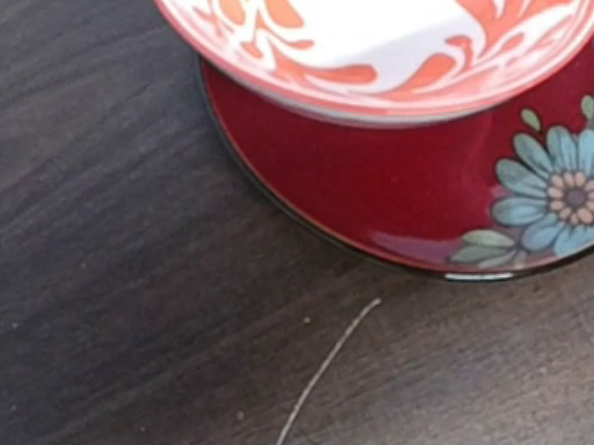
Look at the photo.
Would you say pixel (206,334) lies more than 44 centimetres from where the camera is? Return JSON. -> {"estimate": false}
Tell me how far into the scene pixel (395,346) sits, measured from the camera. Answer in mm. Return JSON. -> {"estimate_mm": 173}
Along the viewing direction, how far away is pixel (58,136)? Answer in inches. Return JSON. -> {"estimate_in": 7.6}
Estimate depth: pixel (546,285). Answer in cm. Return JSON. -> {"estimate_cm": 17.5}
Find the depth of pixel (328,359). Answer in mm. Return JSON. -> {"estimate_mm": 173}
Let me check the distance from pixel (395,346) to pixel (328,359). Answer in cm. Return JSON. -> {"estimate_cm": 2.0}
